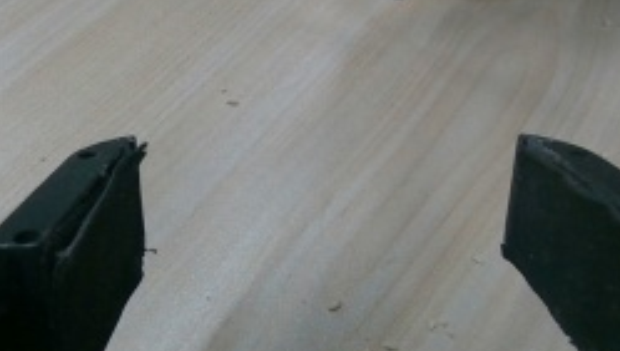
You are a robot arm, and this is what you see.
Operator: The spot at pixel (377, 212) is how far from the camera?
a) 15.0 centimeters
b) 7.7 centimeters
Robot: a
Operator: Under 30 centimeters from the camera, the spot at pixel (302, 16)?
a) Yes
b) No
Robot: a
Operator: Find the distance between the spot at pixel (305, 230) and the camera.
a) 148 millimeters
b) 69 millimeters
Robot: a
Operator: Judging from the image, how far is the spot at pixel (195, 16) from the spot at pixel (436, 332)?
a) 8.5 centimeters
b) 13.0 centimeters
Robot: b
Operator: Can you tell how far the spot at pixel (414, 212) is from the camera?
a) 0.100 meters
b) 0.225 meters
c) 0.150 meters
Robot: c
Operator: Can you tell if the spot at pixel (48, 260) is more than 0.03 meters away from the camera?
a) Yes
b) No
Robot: a
